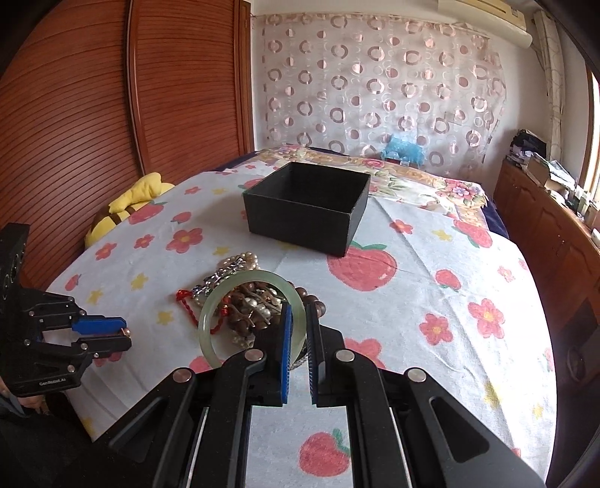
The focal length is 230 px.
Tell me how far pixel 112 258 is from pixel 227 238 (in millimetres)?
185

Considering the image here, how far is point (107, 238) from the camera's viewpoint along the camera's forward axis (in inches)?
11.78

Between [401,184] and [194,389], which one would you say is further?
[401,184]

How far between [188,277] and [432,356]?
254mm

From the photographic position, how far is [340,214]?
0.721 feet

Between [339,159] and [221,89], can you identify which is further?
[339,159]

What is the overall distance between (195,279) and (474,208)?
1.269 meters

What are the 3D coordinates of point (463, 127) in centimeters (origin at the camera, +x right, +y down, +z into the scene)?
(138.8, -106.0, 136.5)

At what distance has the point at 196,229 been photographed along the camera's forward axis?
304 mm

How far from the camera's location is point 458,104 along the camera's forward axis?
1269 millimetres

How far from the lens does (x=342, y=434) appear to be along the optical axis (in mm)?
118

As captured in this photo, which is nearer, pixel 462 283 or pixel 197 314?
pixel 197 314

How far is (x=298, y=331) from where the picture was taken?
0.129 m

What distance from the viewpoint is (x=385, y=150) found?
5.995 feet

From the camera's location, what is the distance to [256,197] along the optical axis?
25.1cm

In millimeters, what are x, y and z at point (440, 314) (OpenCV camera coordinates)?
(138, 60, 190)

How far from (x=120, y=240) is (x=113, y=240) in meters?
0.022

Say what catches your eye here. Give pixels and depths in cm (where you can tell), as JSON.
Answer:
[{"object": "pale green bangle", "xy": [251, 319]}, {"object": "black box", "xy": [306, 208], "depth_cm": 23.3}]
